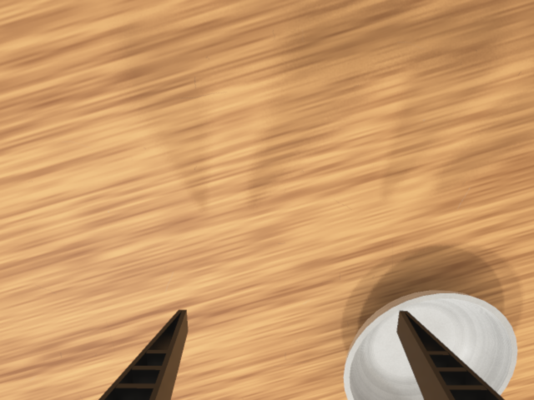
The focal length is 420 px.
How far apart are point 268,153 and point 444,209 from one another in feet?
0.311

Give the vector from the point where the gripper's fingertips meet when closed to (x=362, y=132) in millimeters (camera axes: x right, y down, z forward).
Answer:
(35, -78, 35)

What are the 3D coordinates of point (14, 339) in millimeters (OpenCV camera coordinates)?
(-133, 74, 225)

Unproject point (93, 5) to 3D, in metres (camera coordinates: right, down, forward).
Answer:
(-0.071, -0.080, 0.174)

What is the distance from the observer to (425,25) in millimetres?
186

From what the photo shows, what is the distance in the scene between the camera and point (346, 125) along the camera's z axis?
0.198 metres

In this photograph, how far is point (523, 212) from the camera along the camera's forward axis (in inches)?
8.67

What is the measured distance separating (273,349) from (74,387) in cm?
11.4

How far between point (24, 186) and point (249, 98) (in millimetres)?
112

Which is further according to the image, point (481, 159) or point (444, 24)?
point (481, 159)

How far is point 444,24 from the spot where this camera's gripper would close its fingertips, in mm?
143

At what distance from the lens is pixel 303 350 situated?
0.240 meters

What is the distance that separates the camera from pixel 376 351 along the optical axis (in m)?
0.239

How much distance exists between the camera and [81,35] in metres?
0.177

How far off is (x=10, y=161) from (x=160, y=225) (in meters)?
0.072

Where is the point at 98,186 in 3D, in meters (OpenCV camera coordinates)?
(-0.079, -0.006, 0.200)

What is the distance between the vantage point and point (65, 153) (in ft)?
0.635

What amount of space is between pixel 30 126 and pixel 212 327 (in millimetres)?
134

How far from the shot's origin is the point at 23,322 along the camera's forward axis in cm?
22.2

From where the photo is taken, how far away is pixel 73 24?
0.176 meters

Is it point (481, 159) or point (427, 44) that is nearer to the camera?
point (427, 44)

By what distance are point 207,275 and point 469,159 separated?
0.470ft
